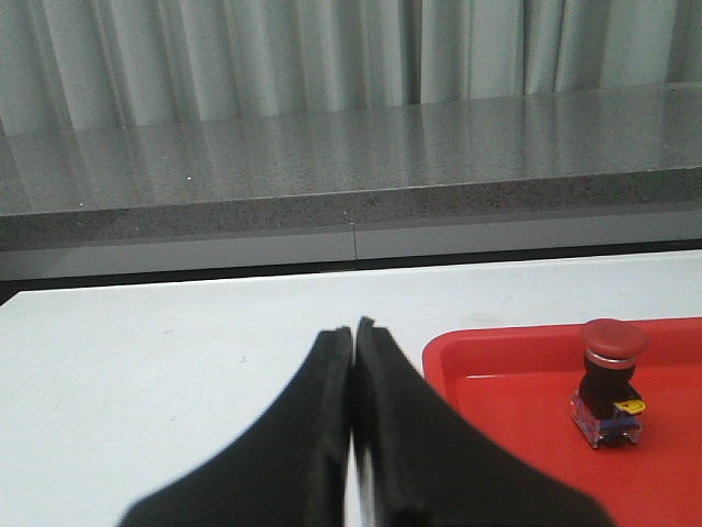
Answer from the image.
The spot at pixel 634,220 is 3.7 cm above the work surface.
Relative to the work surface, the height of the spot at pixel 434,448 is 22.1 cm.
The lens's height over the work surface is 27.3 cm.
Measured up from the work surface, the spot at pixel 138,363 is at 0.0 cm.
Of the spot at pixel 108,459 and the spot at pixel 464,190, the spot at pixel 464,190 is higher.
